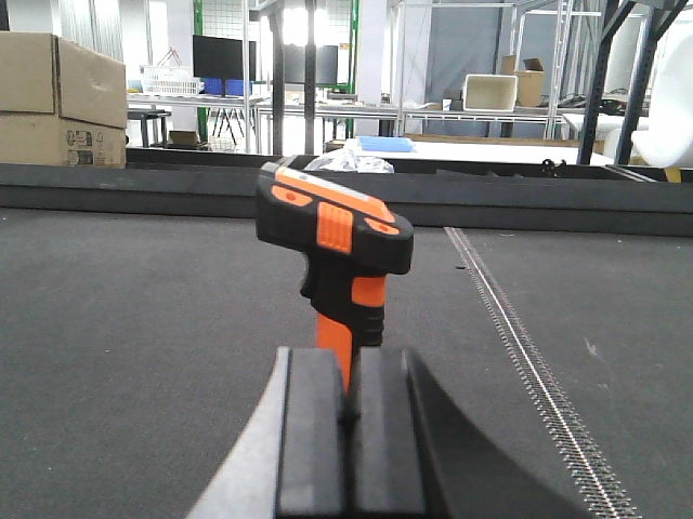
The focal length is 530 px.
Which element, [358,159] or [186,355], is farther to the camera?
[358,159]

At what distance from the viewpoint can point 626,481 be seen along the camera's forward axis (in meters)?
0.34

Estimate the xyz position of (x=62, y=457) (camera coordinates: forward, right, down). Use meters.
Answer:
(0.346, -0.181, 0.138)

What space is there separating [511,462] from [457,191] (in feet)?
2.77

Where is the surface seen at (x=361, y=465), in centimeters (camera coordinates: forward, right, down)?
(7.8, 0.2, 3.3)

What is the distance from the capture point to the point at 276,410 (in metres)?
0.09

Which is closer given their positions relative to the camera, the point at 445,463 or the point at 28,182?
the point at 445,463

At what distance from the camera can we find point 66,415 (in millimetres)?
387

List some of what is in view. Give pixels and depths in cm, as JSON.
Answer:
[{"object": "scanner gun", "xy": [335, 249], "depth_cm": 30.1}, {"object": "pale seam strip", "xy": [530, 357], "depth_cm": 48.9}]

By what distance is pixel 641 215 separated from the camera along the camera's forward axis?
0.89m

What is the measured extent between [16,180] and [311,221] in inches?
32.61

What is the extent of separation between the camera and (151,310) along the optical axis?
0.56 metres

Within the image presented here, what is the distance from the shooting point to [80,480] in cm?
32.6

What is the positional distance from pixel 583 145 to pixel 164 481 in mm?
1977

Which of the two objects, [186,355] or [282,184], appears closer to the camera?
[282,184]

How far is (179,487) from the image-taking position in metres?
0.32

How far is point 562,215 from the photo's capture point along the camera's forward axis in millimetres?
901

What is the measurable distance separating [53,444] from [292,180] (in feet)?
0.79
